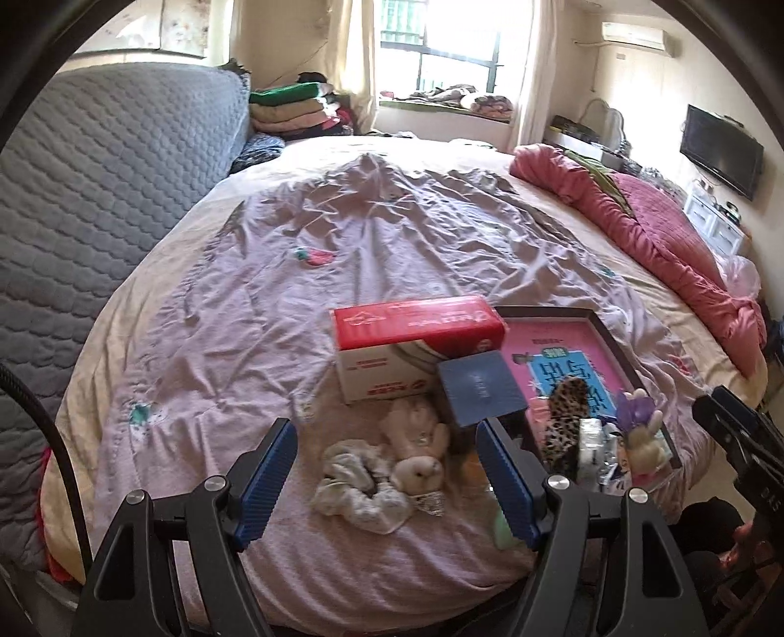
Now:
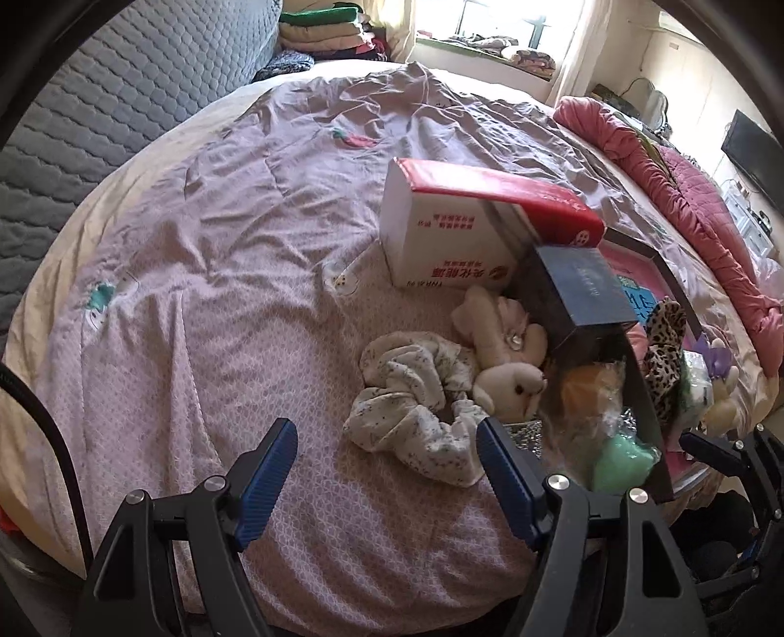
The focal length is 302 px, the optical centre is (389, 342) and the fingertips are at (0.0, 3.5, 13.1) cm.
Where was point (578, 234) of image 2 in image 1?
[479, 343]
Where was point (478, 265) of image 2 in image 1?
[400, 383]
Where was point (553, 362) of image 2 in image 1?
[458, 447]
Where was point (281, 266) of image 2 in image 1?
[267, 396]
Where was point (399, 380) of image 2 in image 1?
[340, 474]
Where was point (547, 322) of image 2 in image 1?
[449, 421]
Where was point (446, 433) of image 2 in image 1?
[366, 504]
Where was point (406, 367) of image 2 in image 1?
[343, 467]
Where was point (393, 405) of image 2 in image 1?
[337, 489]
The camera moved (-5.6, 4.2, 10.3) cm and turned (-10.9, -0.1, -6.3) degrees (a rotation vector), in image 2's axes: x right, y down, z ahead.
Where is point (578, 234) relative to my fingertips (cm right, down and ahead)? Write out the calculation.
Match in image 1: (479, 343)
Lens distortion: too large to triangulate
Depth by eye ≈ 19.7 cm
Right of the camera ≈ 15.3 cm
Down from the camera ≈ -8.7 cm
From the fingertips = (right, down, depth) - fingertips = (15.3, -8.7, 19.7) - (0.0, 3.5, 13.1) = (15.3, -12.2, 6.6) cm
Is that point where the fingertips would close? no
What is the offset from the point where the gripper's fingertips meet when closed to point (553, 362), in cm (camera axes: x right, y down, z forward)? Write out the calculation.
Match in image 1: (458, 447)
Lens distortion: too large to triangulate
Depth by eye ≈ 18.7 cm
Right of the camera ≈ 11.4 cm
Down from the camera ≈ 1.4 cm
From the fingertips = (right, down, depth) - fingertips = (11.4, 1.4, 18.7) - (0.0, 3.5, 13.1) = (11.4, -2.1, 5.6) cm
Is that point where the fingertips would close? no
